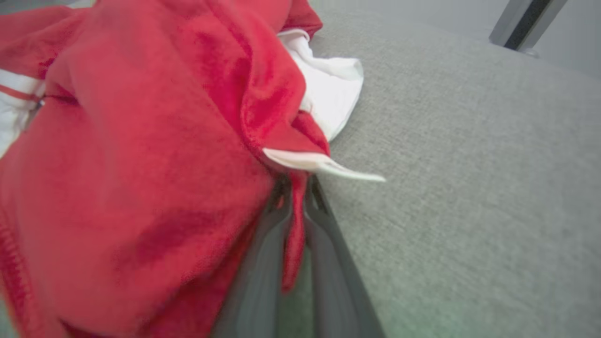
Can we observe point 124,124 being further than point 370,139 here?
No

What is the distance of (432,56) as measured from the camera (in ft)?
0.530

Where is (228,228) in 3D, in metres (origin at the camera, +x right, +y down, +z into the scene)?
(-0.025, 0.016, 0.080)

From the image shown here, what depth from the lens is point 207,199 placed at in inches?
3.08

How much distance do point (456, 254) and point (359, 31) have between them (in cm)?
18.9

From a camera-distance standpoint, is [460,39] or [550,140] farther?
[460,39]

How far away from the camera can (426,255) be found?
0.084 m

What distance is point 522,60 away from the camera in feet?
0.510

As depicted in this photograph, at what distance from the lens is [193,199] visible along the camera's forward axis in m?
0.076

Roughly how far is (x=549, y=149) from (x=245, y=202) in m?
0.147

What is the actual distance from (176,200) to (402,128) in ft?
0.364

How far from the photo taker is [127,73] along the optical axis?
3.17 inches

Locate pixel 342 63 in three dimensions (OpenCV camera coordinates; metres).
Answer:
(0.025, -0.071, 0.132)

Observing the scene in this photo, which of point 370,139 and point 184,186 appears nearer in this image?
point 184,186

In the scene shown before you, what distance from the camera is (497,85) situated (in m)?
0.138

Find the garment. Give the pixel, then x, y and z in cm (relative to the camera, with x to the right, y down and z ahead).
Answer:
(140, 164), at (-5.1, -0.6, 7.2)

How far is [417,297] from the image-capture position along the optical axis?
0.077 metres

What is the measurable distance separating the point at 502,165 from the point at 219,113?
0.128 m
